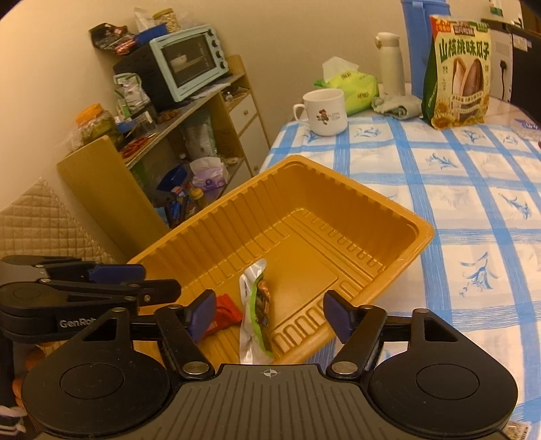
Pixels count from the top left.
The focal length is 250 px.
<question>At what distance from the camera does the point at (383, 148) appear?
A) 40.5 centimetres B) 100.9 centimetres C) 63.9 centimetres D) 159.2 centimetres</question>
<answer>A) 40.5 centimetres</answer>
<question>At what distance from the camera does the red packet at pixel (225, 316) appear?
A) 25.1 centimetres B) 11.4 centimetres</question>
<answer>A) 25.1 centimetres</answer>
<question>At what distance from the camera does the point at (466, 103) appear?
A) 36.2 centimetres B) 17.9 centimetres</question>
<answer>A) 36.2 centimetres</answer>
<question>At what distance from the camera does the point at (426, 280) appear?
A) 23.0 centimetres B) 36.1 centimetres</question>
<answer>A) 23.0 centimetres</answer>
